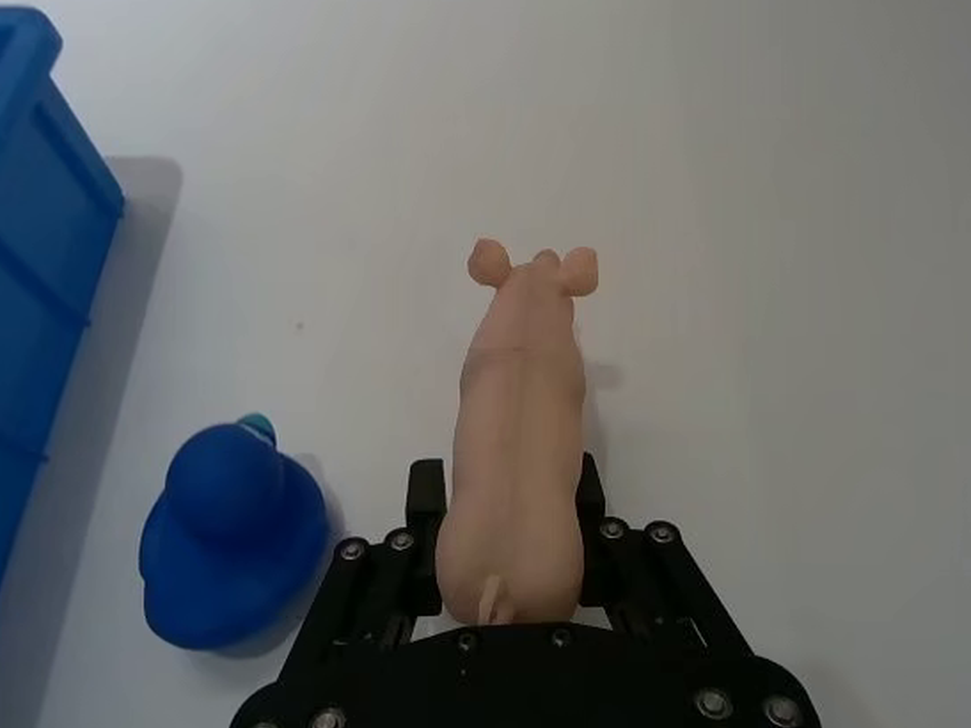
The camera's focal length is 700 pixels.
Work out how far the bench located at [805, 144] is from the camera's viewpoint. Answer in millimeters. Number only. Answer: 272
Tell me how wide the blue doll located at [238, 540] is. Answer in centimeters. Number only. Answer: 4.4
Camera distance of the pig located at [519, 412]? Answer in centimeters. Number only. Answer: 15.3
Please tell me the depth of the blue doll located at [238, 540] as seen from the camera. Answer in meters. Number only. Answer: 0.161
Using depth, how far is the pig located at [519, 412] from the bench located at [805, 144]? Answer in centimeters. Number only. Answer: 18.9
